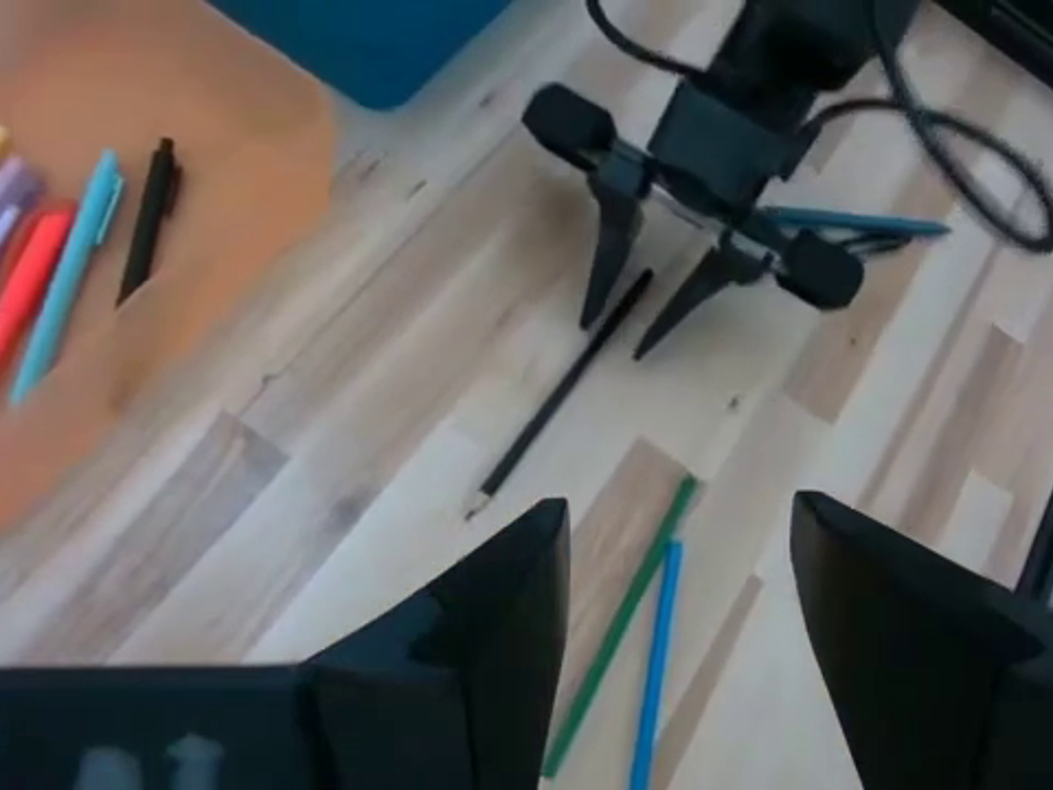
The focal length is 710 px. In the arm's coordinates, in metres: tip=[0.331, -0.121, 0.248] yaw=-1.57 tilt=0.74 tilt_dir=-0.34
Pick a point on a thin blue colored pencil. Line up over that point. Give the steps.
Thin blue colored pencil: pixel (672, 571)
Going straight down, the gripper lands at: (482, 615)
Error right in the picture ~ 0.094 m
Error up in the picture ~ 0.022 m
Picture right, in the arm's axes = (cos(yaw), sin(yaw)) = (cos(-1.57), sin(-1.57)) = (0.001, -1.000)
Picture up, in the arm's axes = (-sin(yaw), cos(yaw)) = (1.000, 0.001)
Move = error right * picture right + error up * picture up = 0.094 * (0.001, -1.000) + 0.022 * (1.000, 0.001) = (0.022, -0.094) m
Target = tip + move = (0.331, -0.121) + (0.022, -0.094) = (0.353, -0.215) m
Length of the move = sqrt(0.022**2 + (-0.094)**2) = 0.097 m
Lined up before moving (within 0.02 m)? 0.097 >= 0.02, so no
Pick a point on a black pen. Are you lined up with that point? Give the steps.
Black pen: pixel (163, 174)
Going straight down, the gripper lands at: (482, 615)
Error right in the picture ~ -0.174 m
Error up in the picture ~ 0.211 m
Picture right, in the arm's axes = (cos(yaw), sin(yaw)) = (cos(-1.57), sin(-1.57)) = (0.001, -1.000)
Picture up, in the arm's axes = (-sin(yaw), cos(yaw)) = (1.000, 0.001)
Move = error right * picture right + error up * picture up = -0.174 * (0.001, -1.000) + 0.211 * (1.000, 0.001) = (0.211, 0.174) m
Target = tip + move = (0.331, -0.121) + (0.211, 0.174) = (0.542, 0.053) m
Length of the move = sqrt(0.211**2 + 0.174**2) = 0.273 m
Lined up (within 0.02 m)? 0.273 >= 0.02, so no
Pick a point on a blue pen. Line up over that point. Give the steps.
Blue pen: pixel (106, 183)
Going straight down, the gripper lands at: (482, 615)
Error right in the picture ~ -0.197 m
Error up in the picture ~ 0.202 m
Picture right, in the arm's axes = (cos(yaw), sin(yaw)) = (cos(-1.57), sin(-1.57)) = (0.001, -1.000)
Picture up, in the arm's axes = (-sin(yaw), cos(yaw)) = (1.000, 0.001)
Move = error right * picture right + error up * picture up = -0.197 * (0.001, -1.000) + 0.202 * (1.000, 0.001) = (0.202, 0.197) m
Target = tip + move = (0.331, -0.121) + (0.202, 0.197) = (0.533, 0.076) m
Length of the move = sqrt(0.202**2 + 0.197**2) = 0.282 m
Lined up before moving (within 0.02 m)? 0.282 >= 0.02, so no
